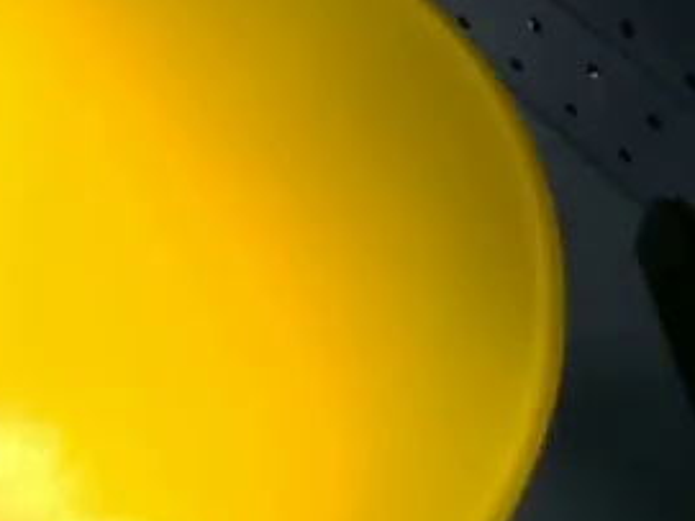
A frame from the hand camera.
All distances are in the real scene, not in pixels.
d(the spot at pixel <616, 340>, the spot at pixel <580, 488>) = 51 mm
distance from the spot at pixel <601, 227> to the spot at pixel <609, 263> = 13 mm
Euclidean distance the spot at pixel <629, 473> to the spot at pixel <616, 483> = 5 mm
the spot at pixel <616, 483> depth from viewpoint = 273 mm
the spot at pixel <580, 488> distance to camera = 271 mm
the spot at pixel <616, 340> depth estimate = 289 mm
camera-to-spot at pixel <609, 263> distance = 299 mm
depth of the spot at pixel <629, 370> = 286 mm
